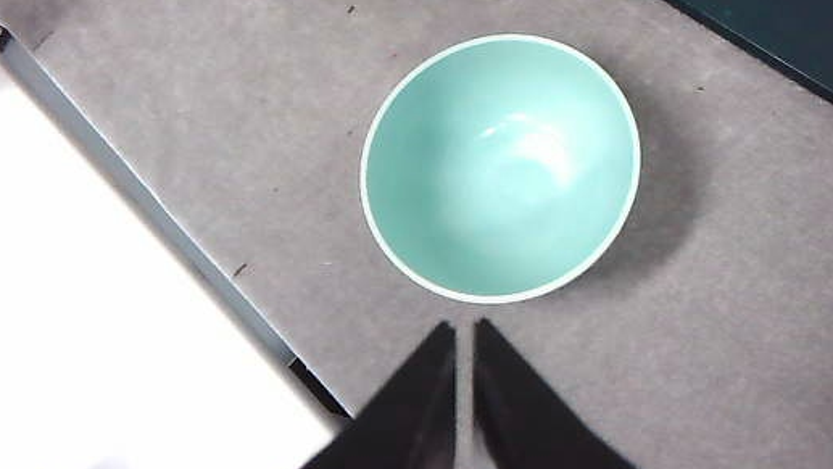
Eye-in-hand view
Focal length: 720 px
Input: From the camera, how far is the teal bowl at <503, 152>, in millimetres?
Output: Approximately 358mm.
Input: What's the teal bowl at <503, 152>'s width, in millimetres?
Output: Approximately 118mm.
